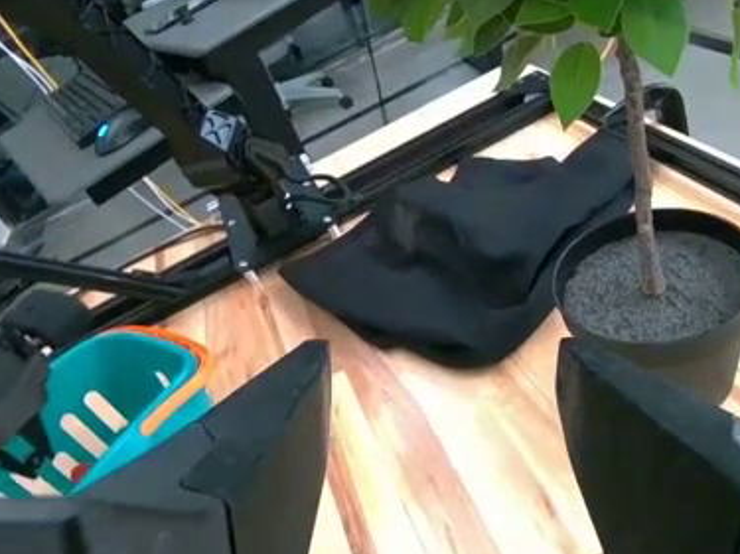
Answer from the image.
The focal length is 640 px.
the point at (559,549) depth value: 38 centimeters
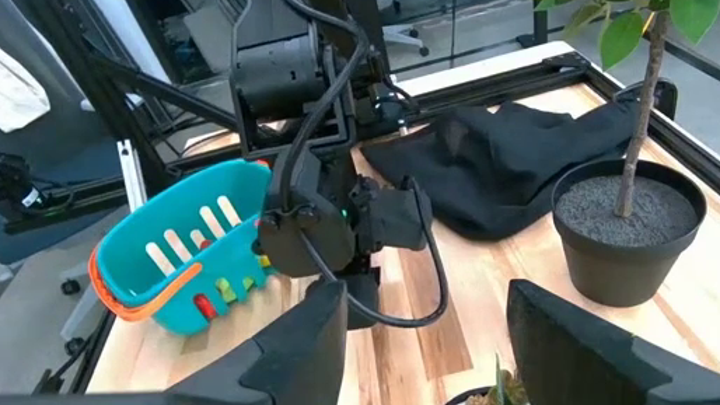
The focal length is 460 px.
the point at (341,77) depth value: 30 centimeters
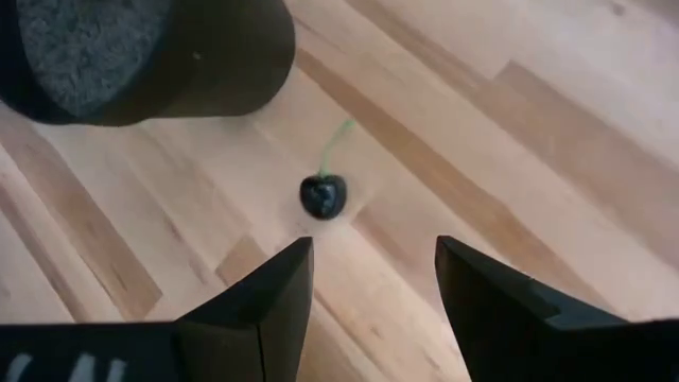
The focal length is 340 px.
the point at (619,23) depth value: 15 centimeters
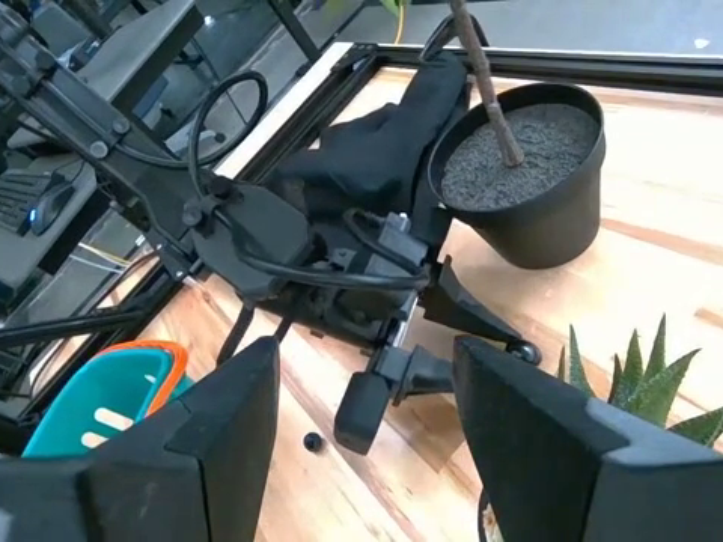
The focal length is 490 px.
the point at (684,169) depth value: 38 centimeters
